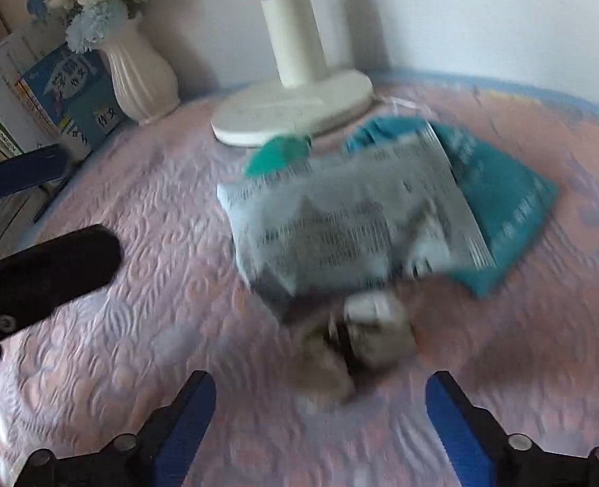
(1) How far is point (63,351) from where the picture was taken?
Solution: From the viewpoint of this photo, point (63,351) is 19.2 cm away.
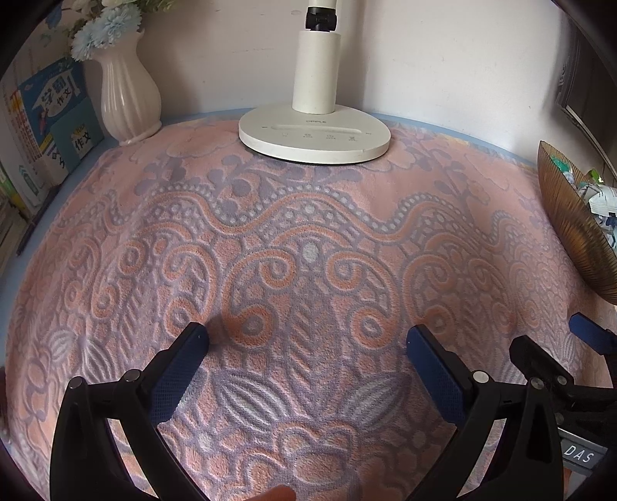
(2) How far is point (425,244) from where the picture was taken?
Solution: From the viewpoint of this photo, point (425,244) is 14.5 cm away.
